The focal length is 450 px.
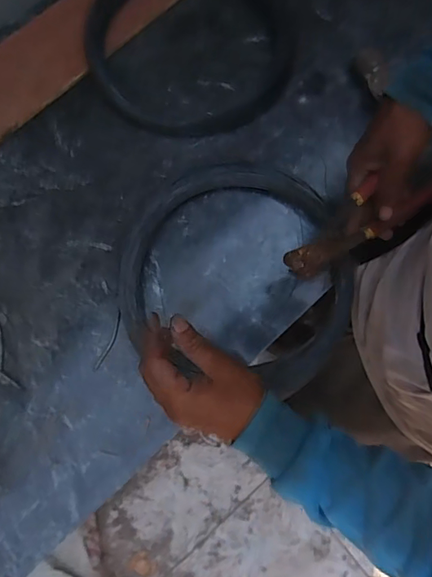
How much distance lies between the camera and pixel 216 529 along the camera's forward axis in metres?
1.313

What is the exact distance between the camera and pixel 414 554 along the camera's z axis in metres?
0.360

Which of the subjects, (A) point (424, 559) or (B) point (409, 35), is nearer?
(A) point (424, 559)

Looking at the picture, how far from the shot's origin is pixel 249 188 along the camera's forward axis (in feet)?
1.965

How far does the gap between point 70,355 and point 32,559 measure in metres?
0.223

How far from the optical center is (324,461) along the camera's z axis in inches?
15.13

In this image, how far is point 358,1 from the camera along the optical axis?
2.087 feet

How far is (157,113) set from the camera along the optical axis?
0.610 meters

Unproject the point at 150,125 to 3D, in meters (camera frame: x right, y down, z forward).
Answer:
(-0.093, -0.233, 0.612)

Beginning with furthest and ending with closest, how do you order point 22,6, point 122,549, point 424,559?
1. point 122,549
2. point 22,6
3. point 424,559

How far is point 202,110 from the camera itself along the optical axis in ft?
2.026

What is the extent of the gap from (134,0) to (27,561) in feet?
2.352

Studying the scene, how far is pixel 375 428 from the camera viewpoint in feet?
2.109

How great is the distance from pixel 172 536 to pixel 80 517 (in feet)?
2.702

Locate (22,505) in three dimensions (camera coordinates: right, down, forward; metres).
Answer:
(-0.224, 0.244, 0.576)

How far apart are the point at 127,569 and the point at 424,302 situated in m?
1.199

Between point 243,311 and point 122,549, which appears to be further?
point 122,549

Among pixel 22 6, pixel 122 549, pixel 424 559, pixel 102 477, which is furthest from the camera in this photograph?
pixel 122 549

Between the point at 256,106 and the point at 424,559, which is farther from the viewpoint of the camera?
the point at 256,106

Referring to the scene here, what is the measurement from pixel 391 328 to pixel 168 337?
0.796 feet

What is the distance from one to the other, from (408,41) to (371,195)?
35.7 cm

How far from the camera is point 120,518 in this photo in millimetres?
1303

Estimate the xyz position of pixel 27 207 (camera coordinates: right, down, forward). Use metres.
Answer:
(-0.257, -0.114, 0.610)
